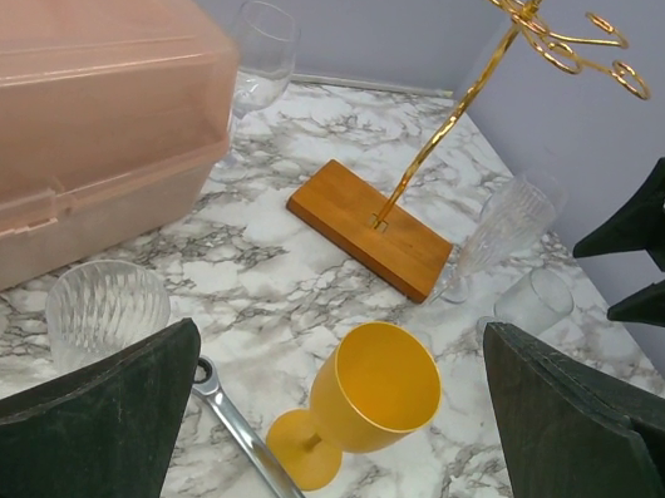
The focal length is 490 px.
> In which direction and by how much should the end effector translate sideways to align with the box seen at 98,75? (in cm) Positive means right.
-16.9
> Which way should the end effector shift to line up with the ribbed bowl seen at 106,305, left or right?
left
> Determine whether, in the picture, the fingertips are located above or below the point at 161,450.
Above
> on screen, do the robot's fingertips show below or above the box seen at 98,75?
Below
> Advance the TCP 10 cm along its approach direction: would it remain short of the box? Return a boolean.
True
